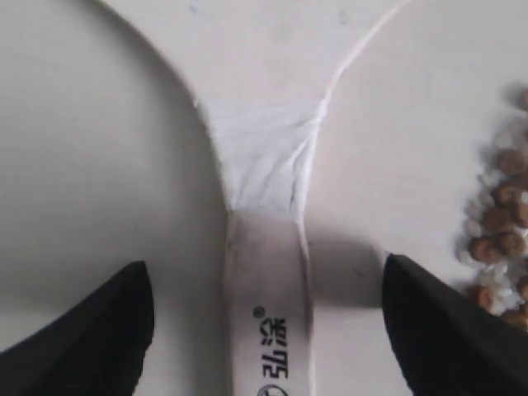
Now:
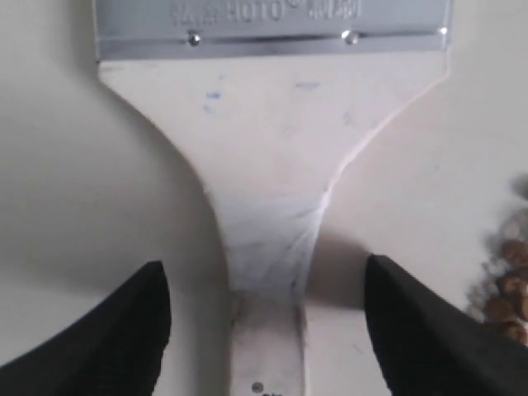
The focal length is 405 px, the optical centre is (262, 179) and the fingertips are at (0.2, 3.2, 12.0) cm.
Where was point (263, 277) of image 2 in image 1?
[261, 192]
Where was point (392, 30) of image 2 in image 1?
out of view
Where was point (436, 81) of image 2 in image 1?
out of view
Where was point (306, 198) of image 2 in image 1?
[303, 106]
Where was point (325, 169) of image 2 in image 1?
[321, 76]
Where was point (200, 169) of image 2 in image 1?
[188, 77]
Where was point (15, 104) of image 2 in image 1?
out of view
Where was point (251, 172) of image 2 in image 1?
[243, 79]
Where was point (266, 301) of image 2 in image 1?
[264, 220]
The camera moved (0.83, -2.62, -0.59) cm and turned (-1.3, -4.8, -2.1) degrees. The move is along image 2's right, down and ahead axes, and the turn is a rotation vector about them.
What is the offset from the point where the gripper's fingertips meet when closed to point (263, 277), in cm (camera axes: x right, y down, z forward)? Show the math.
Same point in image 1: (261, 192)
Lens distortion: small
With the camera's turn undone = (261, 192) rotated by (1.3, 4.8, 2.1) degrees = (295, 183)
Shift in y = 183 - 277 = -94 px
Pixels from centre = 183 - 179 = 4 px
Depth = (focal length × move down - pixels from centre × move ahead) / shift = (405 × (-2.62) - 4 × (-0.59)) / (-94) = (-1061.1 - (-2.36)) / (-94) = -1058.74 / (-94) = 11.3 cm
Right of the camera = (x - centre x) × depth / focal length = (263 - 262) × 11.3 / 405 = 0.0 cm
Down from the camera = (y - centre y) × depth / focal length = (277 - 179) × 11.3 / 405 = 2.7 cm
From the fingertips = (right, down, depth) - fingertips = (0.0, 2.7, 11.3) - (0.2, 3.2, 12.0) = (-0.2, -0.5, -0.7) cm
Between the fingers? yes
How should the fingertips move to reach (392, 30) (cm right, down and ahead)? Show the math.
Same point in image 1: out of view, so can't triangulate
Depth by eye ≈ 10.3 cm
Right of the camera = (x - centre x) × depth / focal length = (392 - 262) × 10.3 / 405 = 3.3 cm
Down from the camera = (y - centre y) × depth / focal length = (30 - 179) × 10.3 / 405 = -3.8 cm
From the fingertips = (right, down, depth) - fingertips = (3.3, -3.8, 10.3) - (0.2, 3.2, 12.0) = (3.1, -7.0, -1.7) cm
Between the fingers? no
